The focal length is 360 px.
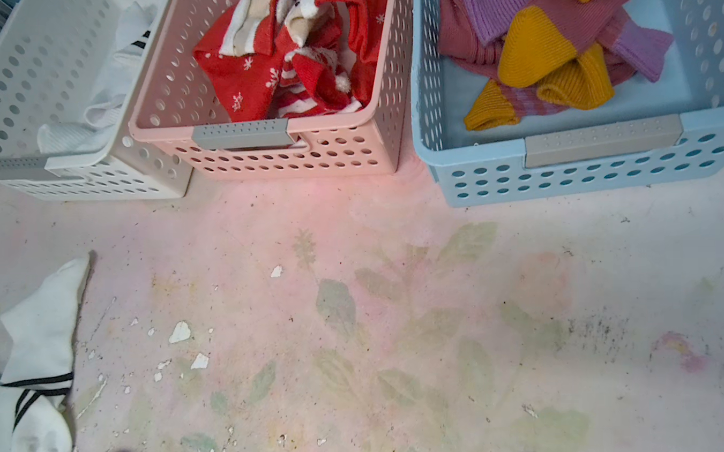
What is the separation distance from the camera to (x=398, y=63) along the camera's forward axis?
31.2 centimetres

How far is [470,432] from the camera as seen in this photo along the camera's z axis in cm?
22.9

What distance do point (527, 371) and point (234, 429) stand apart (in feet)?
0.758

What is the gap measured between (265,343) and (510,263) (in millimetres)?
211

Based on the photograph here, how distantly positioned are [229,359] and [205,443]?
6.2cm

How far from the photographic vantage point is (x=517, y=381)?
0.232 meters

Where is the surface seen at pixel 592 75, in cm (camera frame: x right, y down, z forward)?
(16.6, -10.0, 25.0)

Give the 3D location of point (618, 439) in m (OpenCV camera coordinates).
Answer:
(0.163, 0.126, 0.198)

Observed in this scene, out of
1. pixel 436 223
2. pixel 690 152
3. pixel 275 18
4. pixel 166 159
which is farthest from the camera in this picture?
pixel 166 159

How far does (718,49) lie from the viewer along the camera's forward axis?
232 millimetres

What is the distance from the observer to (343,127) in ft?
0.847

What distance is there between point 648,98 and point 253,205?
359 mm

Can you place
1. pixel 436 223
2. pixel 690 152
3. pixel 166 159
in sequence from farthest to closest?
pixel 166 159, pixel 436 223, pixel 690 152

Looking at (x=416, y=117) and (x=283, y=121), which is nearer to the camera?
(x=416, y=117)

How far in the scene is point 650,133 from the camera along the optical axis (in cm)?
18.3

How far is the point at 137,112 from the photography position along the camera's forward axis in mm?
335

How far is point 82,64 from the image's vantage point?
0.515 metres

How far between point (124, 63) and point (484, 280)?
1.589ft

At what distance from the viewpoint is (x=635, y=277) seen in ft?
0.755

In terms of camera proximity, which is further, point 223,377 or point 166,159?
point 166,159

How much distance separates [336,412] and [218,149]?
0.225 metres

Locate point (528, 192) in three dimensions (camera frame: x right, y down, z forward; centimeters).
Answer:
(12.8, -2.3, 26.6)

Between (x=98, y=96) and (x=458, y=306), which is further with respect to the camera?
(x=98, y=96)
